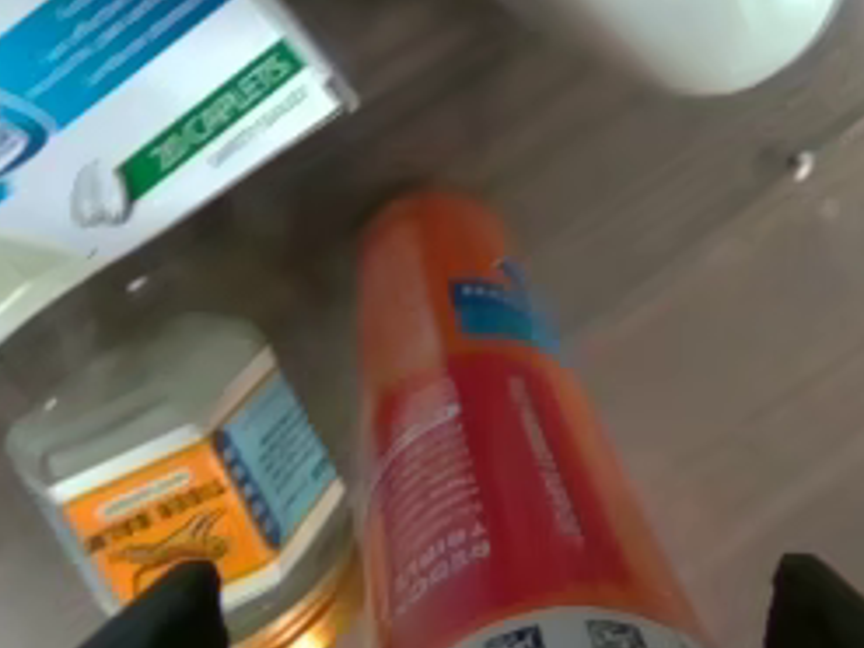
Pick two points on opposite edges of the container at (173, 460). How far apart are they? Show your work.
True span ~ 4.0 cm
Opposite edges: (84, 580), (317, 438)
Span in pixels = sqrt((317 - 84)**2 + (580 - 438)**2) = 273 px
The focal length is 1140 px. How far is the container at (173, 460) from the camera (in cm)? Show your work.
Depth = focal length * true span / span in pixels = 1140 * 4.0 / 273 = 16.7 cm
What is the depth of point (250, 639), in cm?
17.3
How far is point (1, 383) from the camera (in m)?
0.202
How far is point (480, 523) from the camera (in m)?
0.090
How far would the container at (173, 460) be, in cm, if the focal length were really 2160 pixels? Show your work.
Depth = focal length * true span / span in pixels = 2160 * 4.0 / 273 = 31.6 cm
